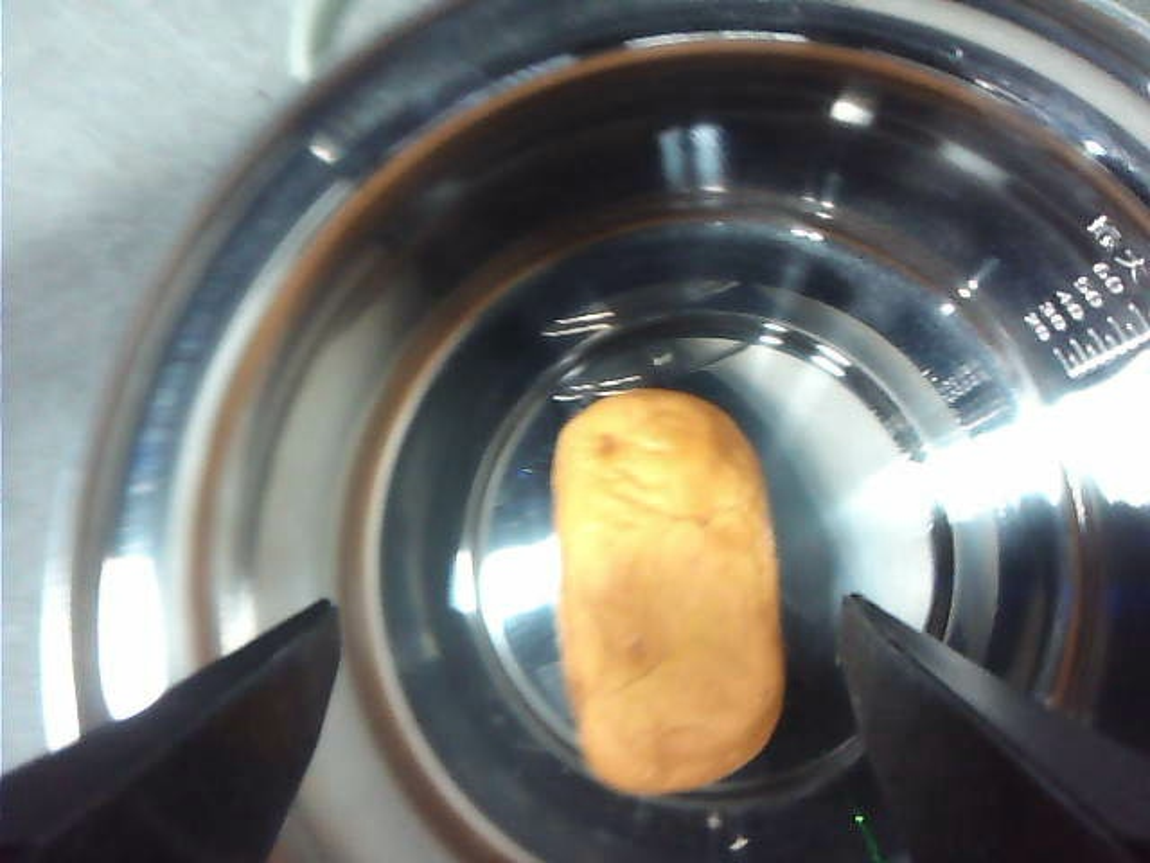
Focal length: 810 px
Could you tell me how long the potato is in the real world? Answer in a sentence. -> I'd say 8.7 cm.
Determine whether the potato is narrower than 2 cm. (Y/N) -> N
